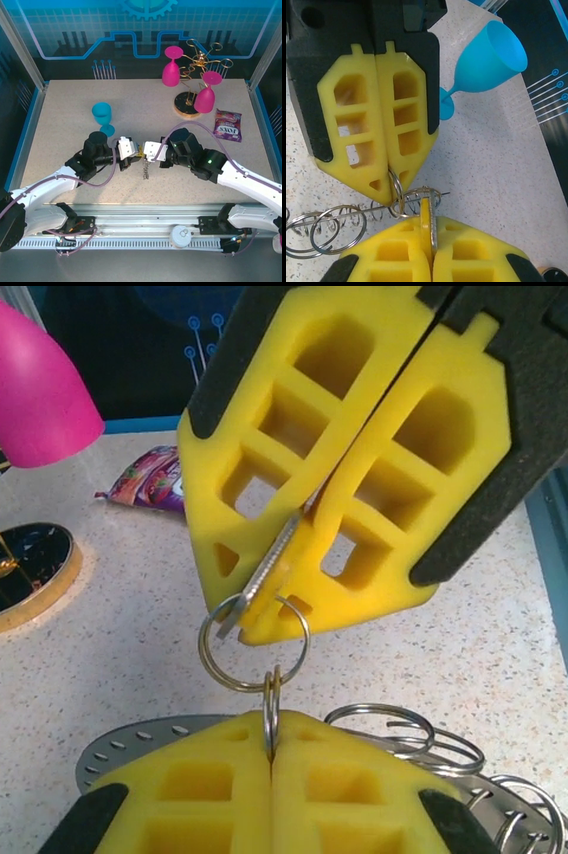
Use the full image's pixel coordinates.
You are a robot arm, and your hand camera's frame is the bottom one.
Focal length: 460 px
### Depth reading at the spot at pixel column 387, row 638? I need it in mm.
354 mm.

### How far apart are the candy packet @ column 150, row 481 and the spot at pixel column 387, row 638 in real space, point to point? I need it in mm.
328 mm.

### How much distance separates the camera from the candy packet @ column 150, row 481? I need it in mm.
527 mm.

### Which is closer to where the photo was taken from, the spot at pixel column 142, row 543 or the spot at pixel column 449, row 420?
The spot at pixel column 449, row 420.

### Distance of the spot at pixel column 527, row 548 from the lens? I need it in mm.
401 mm.

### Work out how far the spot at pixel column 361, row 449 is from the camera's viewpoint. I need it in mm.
71 mm.

